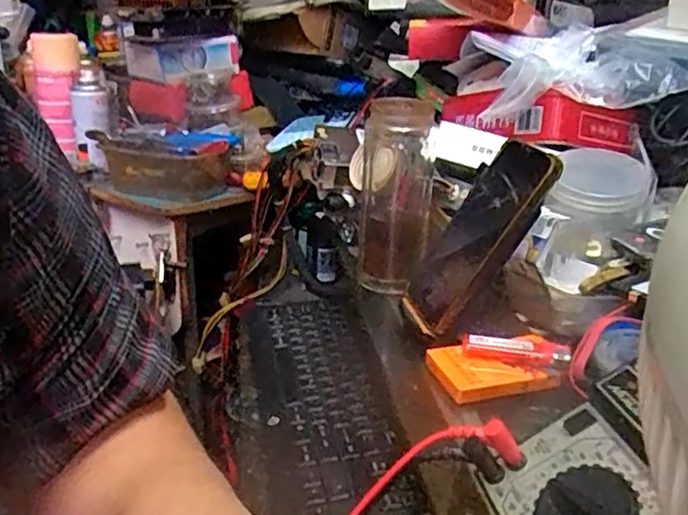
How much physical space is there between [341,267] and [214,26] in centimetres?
41.5

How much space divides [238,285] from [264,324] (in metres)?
0.13

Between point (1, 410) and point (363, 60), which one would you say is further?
point (363, 60)

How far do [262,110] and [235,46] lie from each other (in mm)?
117

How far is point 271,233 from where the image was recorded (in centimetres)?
85.2

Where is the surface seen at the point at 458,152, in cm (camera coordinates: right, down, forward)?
(11.6, -10.7, 65.4)

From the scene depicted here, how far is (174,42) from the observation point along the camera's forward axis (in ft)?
2.99

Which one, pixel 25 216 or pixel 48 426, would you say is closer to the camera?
pixel 25 216

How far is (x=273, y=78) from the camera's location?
3.606 ft

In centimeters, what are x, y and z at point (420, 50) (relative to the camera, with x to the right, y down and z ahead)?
(9.6, -26.0, 80.8)

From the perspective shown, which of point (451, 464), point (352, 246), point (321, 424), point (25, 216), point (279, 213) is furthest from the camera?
point (279, 213)

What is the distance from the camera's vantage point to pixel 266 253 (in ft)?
2.83

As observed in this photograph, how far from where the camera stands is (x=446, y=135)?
26.04 inches

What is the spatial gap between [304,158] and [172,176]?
0.593 feet

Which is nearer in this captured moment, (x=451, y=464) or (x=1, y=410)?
(x=1, y=410)

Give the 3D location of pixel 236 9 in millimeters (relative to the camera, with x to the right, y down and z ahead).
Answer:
(-173, -399, 1033)

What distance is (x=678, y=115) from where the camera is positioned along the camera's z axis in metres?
0.60

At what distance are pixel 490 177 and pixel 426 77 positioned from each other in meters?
0.28

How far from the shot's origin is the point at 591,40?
668mm

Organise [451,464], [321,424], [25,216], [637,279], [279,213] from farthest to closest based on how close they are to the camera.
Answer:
[279,213] → [321,424] → [637,279] → [451,464] → [25,216]

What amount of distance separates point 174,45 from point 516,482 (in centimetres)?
78.6

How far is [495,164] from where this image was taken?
1.924 ft

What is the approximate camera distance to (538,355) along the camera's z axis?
0.47 m
